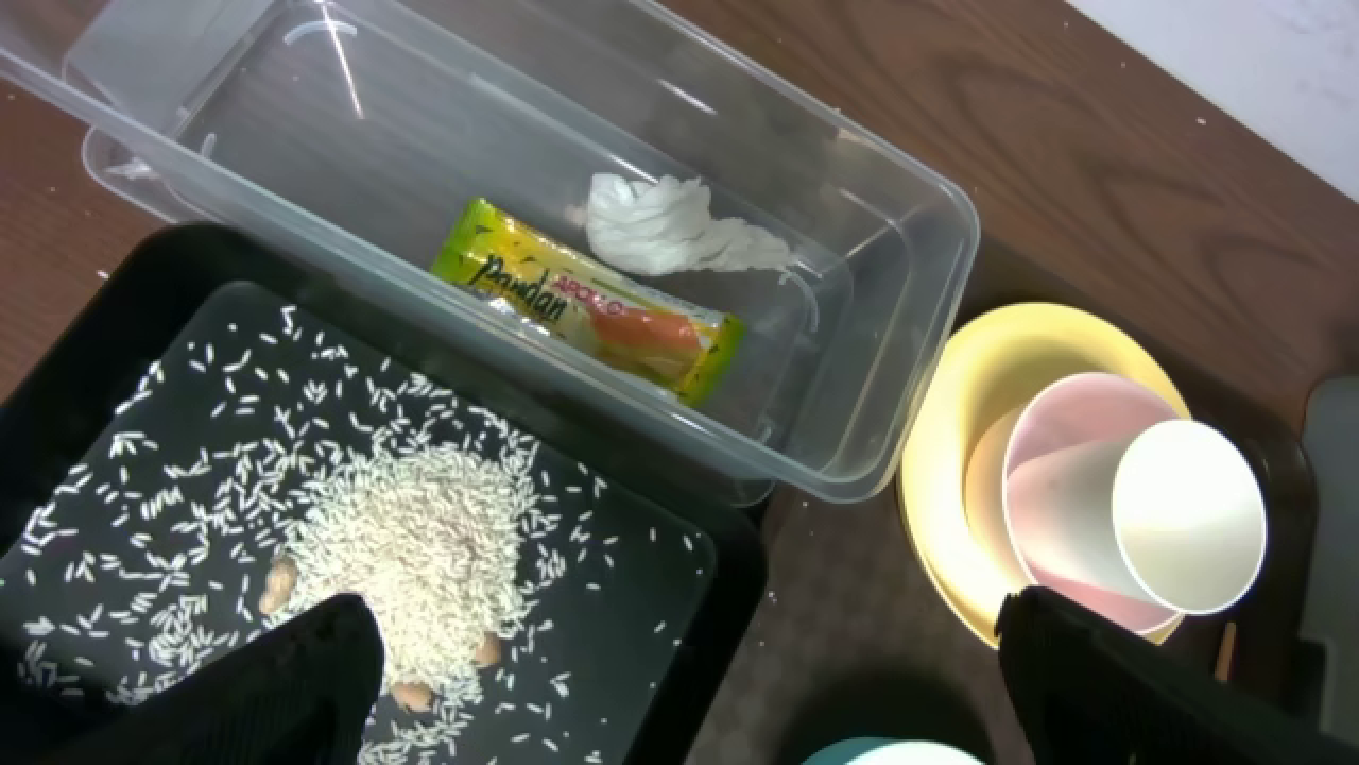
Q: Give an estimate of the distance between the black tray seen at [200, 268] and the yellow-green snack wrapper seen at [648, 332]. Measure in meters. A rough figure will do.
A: About 0.19 metres
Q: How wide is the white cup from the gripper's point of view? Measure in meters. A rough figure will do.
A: About 0.06 metres
